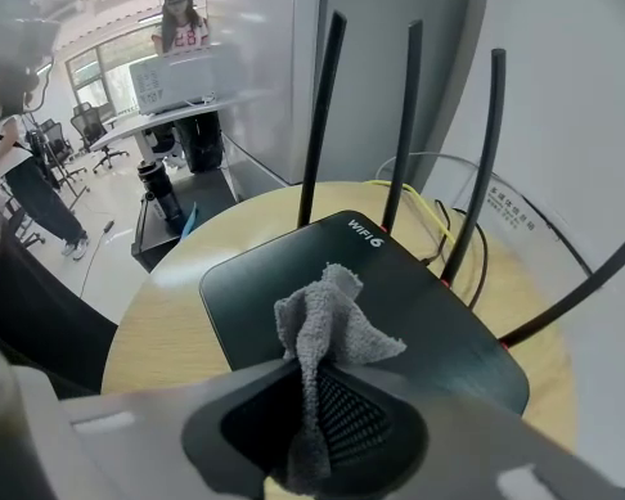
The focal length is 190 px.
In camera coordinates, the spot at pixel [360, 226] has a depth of 19.2 centimeters.
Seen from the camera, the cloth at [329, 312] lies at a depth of 10.6 centimeters.
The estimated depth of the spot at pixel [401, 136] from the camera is 14.6 centimeters.
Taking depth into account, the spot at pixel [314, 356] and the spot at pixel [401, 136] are 17.8 centimeters apart.
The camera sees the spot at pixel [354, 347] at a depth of 10.8 centimeters.
